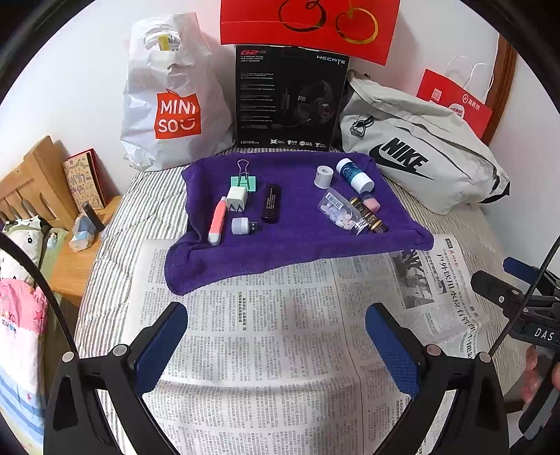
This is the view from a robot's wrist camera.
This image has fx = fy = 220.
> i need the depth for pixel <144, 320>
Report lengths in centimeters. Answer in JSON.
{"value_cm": 21.6}
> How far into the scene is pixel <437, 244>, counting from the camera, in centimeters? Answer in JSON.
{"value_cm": 30.8}
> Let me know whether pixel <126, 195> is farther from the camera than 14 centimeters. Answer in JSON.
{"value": true}
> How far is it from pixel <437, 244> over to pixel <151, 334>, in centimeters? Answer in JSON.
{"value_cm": 41.5}
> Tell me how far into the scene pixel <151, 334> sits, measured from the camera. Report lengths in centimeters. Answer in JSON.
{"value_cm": 7.4}
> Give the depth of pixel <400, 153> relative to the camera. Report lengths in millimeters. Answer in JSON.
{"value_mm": 349}
